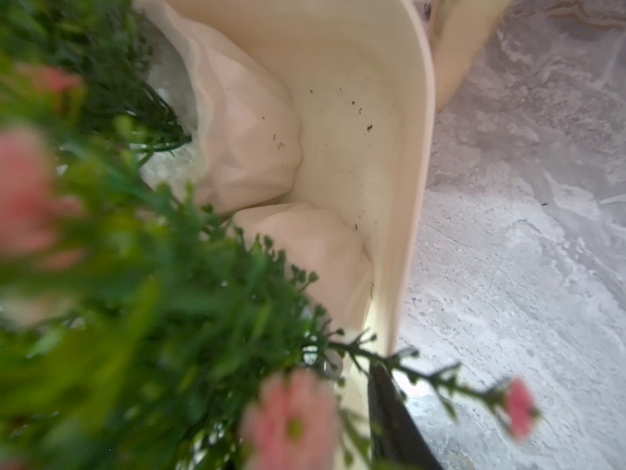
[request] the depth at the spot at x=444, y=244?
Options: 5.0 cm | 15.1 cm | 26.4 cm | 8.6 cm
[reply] 15.1 cm
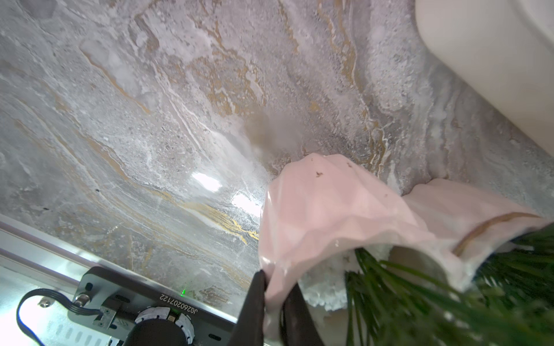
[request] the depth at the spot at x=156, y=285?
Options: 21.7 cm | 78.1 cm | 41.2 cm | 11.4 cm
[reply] 21.7 cm
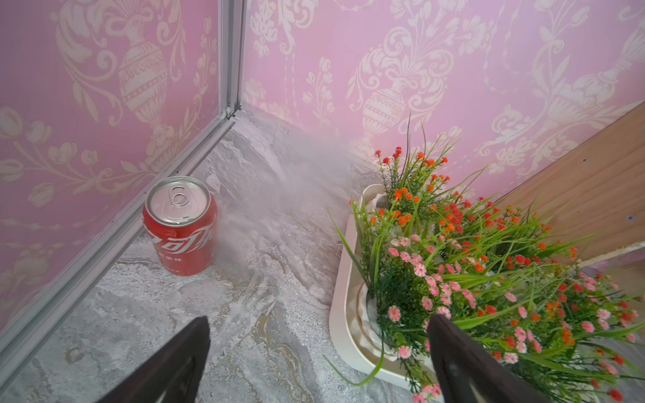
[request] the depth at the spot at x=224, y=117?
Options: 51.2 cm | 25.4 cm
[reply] 51.2 cm
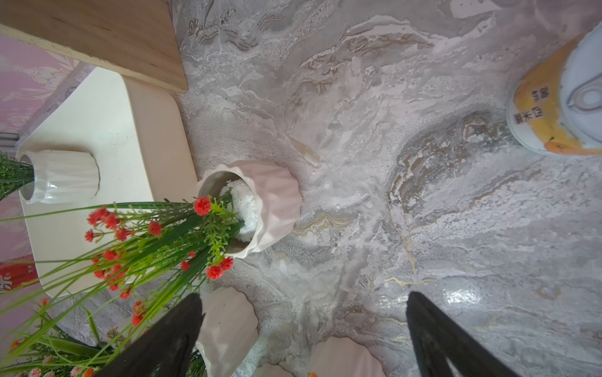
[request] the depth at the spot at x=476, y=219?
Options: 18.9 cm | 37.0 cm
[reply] 18.9 cm
